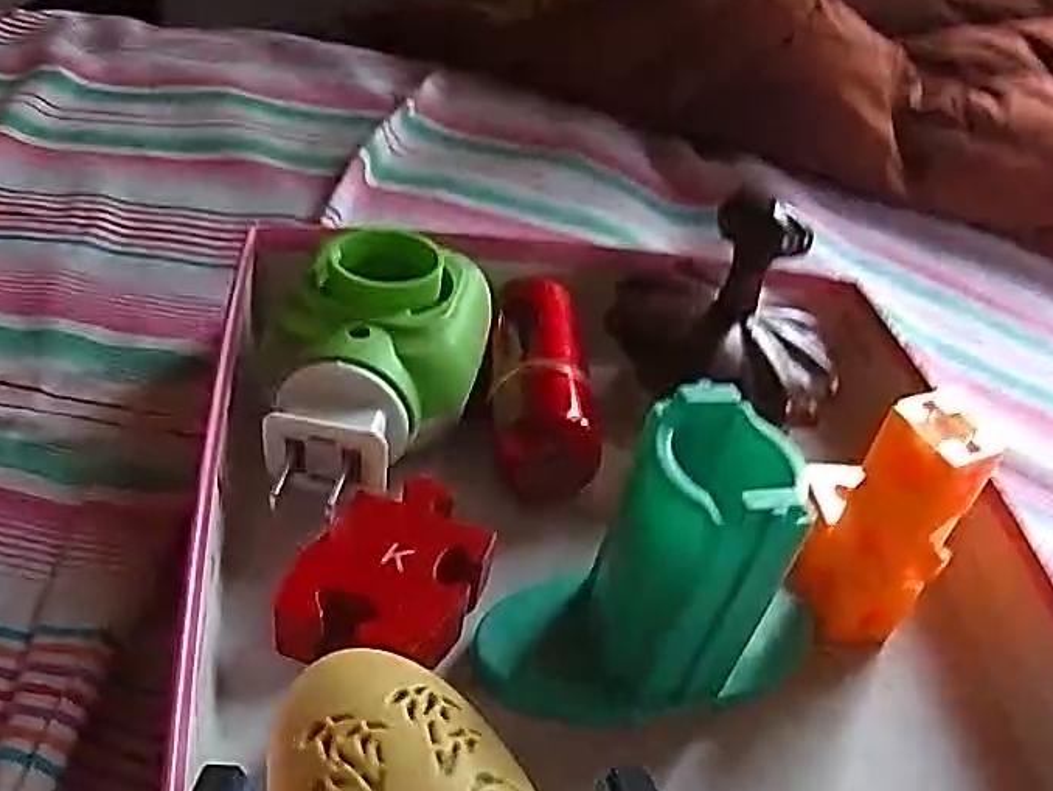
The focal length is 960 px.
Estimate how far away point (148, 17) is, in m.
0.909
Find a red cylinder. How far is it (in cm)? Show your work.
Position in the image: (544, 389)
Opposite edges: (486, 399), (591, 384)
Size in pixels = √((591 − 486)² + (399 − 384)²) = 106 px
True size ≈ 2.5 cm
Depth = focal length × true size / size in pixels = 960 × 2.5 / 106 = 22.6 cm
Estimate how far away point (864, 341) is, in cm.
26.1
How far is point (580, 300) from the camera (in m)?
0.260
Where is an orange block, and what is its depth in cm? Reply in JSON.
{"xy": [893, 519], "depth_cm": 18.1}
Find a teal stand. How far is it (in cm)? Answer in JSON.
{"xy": [679, 569], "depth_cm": 16.0}
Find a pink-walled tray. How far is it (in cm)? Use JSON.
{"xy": [196, 569], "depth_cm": 16.5}
